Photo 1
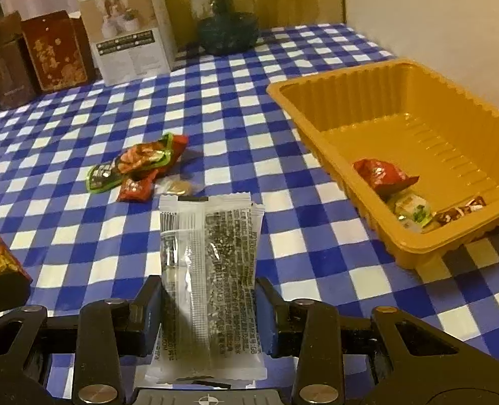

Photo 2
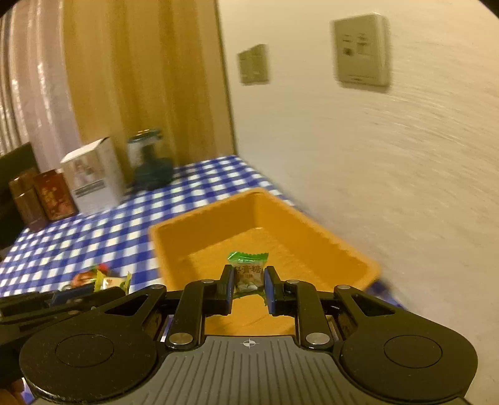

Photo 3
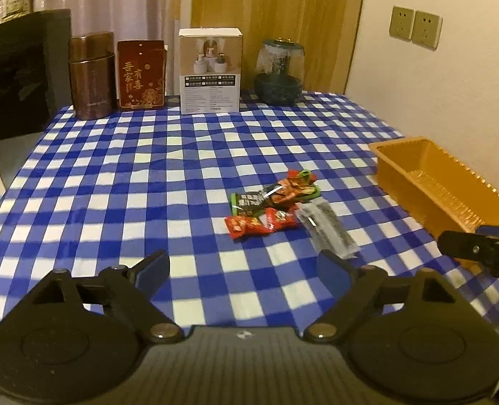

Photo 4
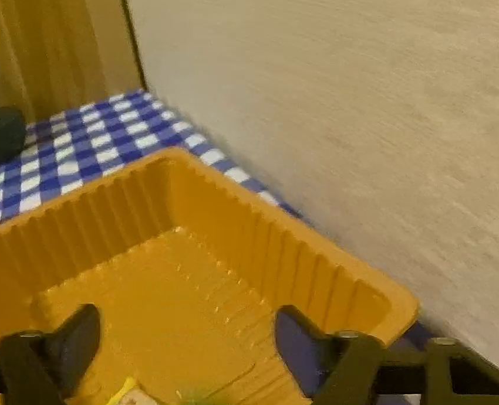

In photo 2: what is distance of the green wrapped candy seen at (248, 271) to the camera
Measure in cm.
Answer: Around 13.7 centimetres
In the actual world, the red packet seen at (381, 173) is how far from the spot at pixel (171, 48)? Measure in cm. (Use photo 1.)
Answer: Around 52.8 centimetres
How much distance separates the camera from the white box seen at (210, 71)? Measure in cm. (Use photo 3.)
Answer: Around 51.5 centimetres
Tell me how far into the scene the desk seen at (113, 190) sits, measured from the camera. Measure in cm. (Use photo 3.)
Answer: Around 34.7 centimetres
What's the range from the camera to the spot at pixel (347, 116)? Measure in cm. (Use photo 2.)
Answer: Around 26.3 centimetres
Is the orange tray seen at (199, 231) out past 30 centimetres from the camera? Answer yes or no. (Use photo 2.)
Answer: Yes
